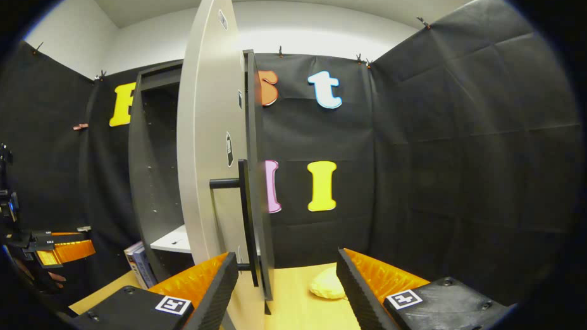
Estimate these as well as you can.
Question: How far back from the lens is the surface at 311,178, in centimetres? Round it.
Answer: 101

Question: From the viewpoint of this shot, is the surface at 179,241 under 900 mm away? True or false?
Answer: True

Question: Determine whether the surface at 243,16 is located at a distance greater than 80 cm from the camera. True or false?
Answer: True

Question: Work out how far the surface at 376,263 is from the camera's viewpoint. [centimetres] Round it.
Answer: 11

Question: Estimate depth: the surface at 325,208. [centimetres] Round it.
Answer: 102

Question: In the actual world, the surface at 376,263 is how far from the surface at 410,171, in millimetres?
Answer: 910

